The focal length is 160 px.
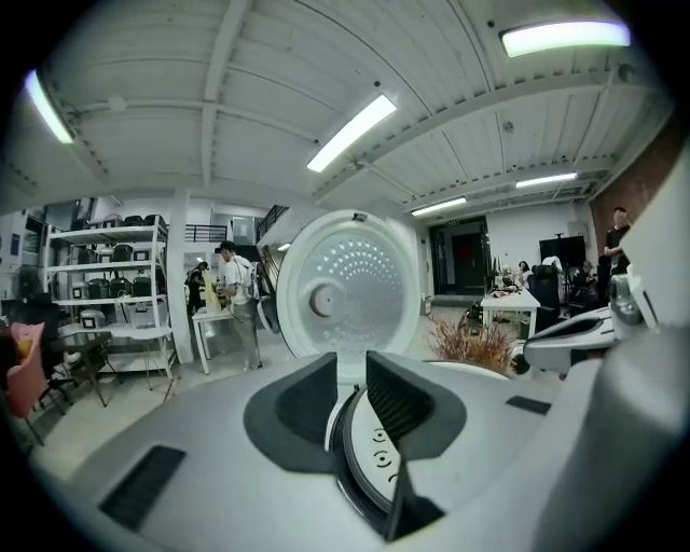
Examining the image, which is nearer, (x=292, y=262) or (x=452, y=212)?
(x=292, y=262)

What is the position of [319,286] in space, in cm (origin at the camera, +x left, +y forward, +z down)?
(4.0, 21.5, 1.6)

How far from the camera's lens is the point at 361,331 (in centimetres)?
24.8

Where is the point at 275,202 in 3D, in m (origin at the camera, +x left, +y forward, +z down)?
(1.402, 2.783, -1.377)

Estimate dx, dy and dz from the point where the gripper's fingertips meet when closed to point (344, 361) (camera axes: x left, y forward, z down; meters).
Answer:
(0.015, 0.111, 0.074)

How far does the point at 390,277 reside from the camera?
0.964 feet

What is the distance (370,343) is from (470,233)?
215.45 inches

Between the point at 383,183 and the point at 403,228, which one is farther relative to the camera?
the point at 403,228

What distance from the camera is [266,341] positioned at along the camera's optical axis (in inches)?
109.23

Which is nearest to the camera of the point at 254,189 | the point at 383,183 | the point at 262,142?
the point at 262,142

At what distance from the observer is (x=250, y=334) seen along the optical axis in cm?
177.5

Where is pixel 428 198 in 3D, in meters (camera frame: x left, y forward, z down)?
(-1.807, 3.316, -1.735)

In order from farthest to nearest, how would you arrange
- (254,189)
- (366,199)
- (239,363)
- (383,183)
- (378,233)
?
(366,199) > (383,183) > (254,189) > (239,363) > (378,233)

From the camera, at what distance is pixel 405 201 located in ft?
11.967

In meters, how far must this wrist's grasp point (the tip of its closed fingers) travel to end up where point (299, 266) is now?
0.129

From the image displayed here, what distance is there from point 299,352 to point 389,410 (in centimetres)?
13.4

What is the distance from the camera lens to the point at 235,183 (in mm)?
2267

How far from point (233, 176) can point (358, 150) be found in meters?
2.068

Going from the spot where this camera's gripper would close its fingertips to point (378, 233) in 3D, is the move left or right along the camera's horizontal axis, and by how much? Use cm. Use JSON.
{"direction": "right", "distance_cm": 4.4}

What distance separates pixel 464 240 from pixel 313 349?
5540 mm

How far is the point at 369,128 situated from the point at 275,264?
16.610 feet

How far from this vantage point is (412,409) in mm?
63

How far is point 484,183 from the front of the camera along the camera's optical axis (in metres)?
2.404

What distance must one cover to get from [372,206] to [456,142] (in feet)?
7.340

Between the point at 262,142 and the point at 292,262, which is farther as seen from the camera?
the point at 262,142

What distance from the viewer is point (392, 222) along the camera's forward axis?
361.7 centimetres

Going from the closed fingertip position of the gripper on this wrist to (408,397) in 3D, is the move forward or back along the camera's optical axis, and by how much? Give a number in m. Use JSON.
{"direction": "back", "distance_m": 0.044}
